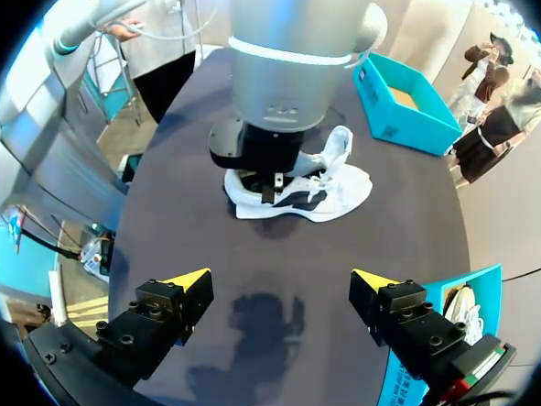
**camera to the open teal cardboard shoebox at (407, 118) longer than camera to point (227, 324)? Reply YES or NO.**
YES.

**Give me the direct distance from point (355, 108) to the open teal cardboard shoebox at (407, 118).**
7.6 inches.

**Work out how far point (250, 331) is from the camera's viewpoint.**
11.6 inches.

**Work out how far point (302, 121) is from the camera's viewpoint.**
6.0 inches.

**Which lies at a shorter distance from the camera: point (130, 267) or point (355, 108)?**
Point (130, 267).

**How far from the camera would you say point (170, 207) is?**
15.2 inches.

